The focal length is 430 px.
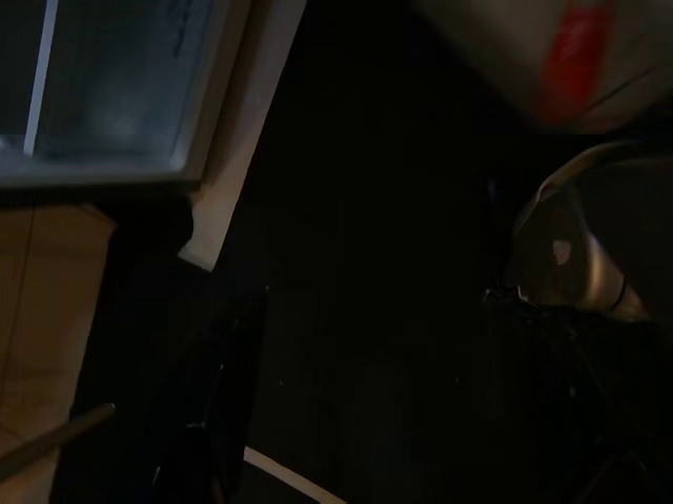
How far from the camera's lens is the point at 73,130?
18.26 inches

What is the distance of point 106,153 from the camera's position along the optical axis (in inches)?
20.55

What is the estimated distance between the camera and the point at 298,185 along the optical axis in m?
0.657

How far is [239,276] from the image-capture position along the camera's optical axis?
719mm

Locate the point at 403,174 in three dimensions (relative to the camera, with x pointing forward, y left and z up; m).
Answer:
(0.613, -0.090, 0.110)

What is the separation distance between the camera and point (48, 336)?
88.4 centimetres

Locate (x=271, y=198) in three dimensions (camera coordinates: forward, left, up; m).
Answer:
(0.673, 0.106, 0.083)

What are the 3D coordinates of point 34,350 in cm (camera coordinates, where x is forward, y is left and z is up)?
(90.5, 64.6, -20.7)

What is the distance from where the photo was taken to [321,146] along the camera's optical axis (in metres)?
0.636

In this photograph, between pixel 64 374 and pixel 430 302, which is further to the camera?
pixel 64 374

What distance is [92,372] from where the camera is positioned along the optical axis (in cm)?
87.1

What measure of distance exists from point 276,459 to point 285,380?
16.0 cm

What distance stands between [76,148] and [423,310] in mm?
497

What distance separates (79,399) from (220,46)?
77.1cm

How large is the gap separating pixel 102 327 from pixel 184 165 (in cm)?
42.3

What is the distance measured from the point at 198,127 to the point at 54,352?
0.615 meters

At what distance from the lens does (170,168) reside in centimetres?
60.9

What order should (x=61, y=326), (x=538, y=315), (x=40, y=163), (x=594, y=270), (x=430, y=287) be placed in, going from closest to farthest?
(x=538, y=315)
(x=594, y=270)
(x=40, y=163)
(x=430, y=287)
(x=61, y=326)

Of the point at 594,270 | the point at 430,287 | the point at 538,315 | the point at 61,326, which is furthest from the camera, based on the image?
the point at 61,326

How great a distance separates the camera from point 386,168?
61.8cm

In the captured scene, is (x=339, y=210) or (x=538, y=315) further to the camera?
(x=339, y=210)

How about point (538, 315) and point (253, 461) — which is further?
point (253, 461)

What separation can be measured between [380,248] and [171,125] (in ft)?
1.125
